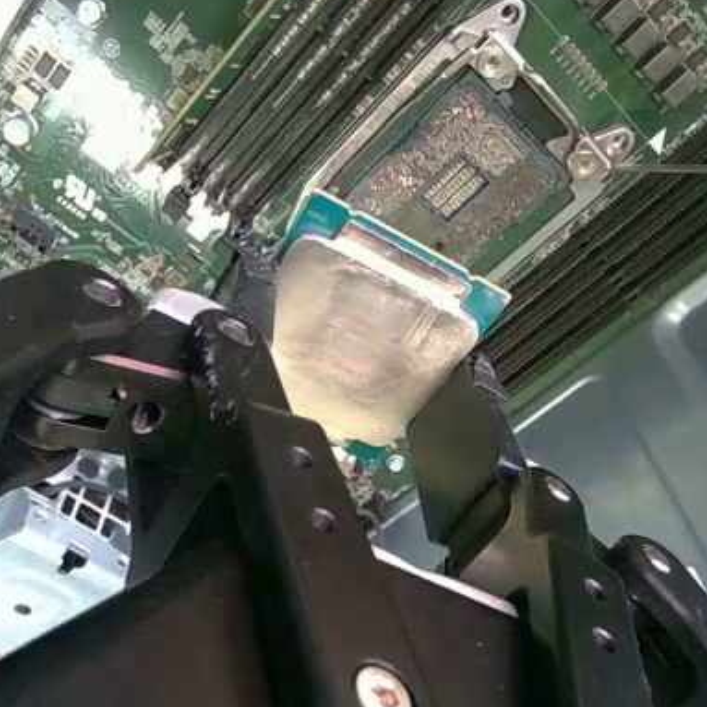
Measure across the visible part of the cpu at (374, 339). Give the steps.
True size ~ 3.9 cm
Edges: (275, 285), (442, 377)
Apparent size = sqrt((442 - 275)**2 + (377 - 285)**2) = 191 px
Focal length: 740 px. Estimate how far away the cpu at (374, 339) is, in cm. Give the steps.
Distance from the camera = focal length * true size / apparent size = 740 * 3.9 / 191 = 15.1 cm
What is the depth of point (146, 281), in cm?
27.0
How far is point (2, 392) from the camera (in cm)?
8.3
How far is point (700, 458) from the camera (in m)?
0.224
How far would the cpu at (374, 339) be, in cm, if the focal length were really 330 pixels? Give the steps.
Distance from the camera = focal length * true size / apparent size = 330 * 3.9 / 191 = 6.7 cm
